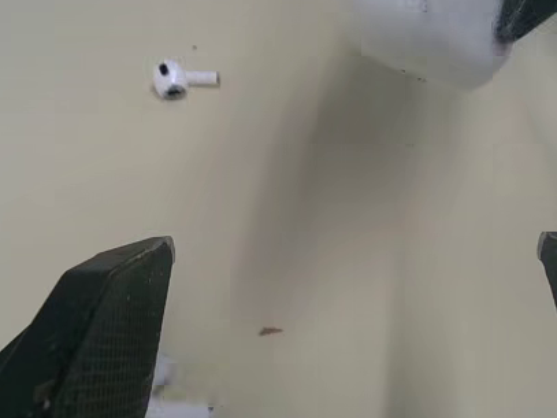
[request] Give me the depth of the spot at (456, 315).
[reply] 172 millimeters
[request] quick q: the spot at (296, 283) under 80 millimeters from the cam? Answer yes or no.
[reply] no
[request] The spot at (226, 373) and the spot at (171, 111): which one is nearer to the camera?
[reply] the spot at (226, 373)
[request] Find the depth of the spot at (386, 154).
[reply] 225 millimeters
